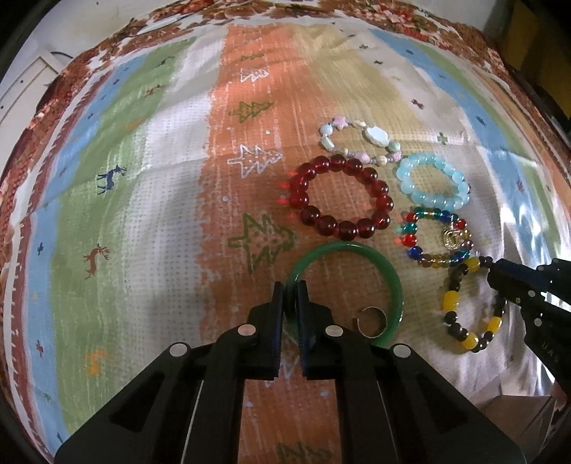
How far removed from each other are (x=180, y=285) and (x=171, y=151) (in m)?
0.118

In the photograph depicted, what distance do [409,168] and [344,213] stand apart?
7.6 centimetres

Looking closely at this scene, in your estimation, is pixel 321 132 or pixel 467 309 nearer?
pixel 467 309

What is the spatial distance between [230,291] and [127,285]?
0.252 feet

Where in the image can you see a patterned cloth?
(143, 186)

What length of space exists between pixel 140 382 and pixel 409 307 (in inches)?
5.71

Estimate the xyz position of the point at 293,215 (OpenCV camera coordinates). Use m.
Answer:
(0.002, -0.014, 0.144)

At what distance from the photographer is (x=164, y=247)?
0.130 m

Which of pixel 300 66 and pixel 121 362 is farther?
pixel 300 66

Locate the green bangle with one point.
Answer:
[389, 275]

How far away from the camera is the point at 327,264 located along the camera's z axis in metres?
0.132

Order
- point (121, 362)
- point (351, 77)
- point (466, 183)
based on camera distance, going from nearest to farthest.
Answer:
1. point (121, 362)
2. point (466, 183)
3. point (351, 77)

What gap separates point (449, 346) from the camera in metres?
0.108

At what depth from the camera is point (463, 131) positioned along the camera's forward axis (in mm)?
180

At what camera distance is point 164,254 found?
12.8 centimetres

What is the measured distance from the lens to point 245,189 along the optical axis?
14.9cm

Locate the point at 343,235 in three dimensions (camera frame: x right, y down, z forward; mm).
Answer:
(34, 0, 136)

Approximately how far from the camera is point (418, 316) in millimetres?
118

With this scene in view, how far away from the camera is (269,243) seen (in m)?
0.135
